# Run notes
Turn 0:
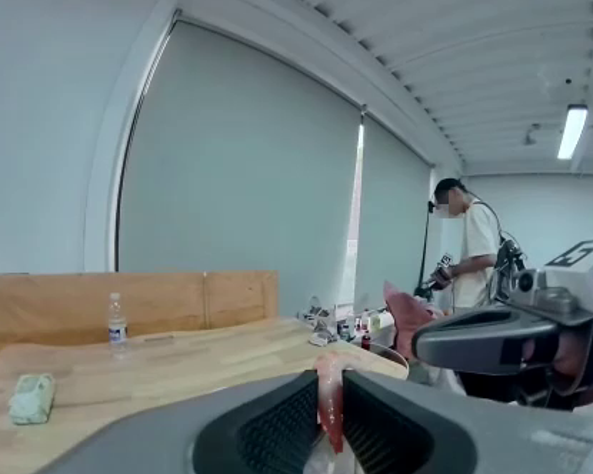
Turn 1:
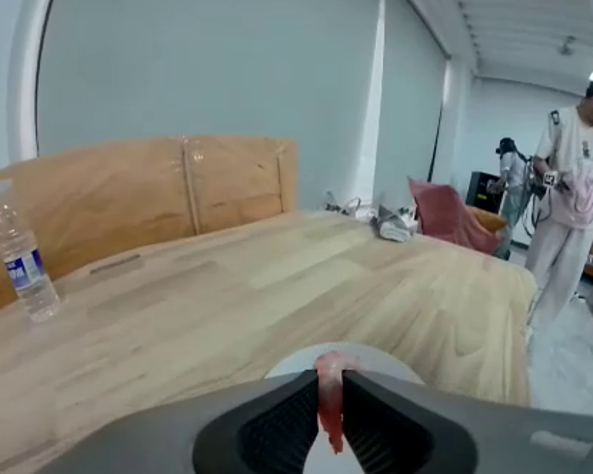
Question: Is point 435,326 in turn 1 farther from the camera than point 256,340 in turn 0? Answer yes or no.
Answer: no

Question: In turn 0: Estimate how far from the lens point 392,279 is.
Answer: 2.5 metres

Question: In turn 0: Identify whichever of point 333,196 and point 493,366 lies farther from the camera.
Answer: point 333,196

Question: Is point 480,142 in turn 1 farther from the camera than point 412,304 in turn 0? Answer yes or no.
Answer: yes

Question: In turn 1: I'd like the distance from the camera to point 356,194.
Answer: 1.7 metres

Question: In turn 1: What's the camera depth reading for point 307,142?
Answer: 1.2 metres

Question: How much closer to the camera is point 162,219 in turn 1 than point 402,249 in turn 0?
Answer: 2.1 metres

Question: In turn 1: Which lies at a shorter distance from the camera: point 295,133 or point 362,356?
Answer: point 362,356

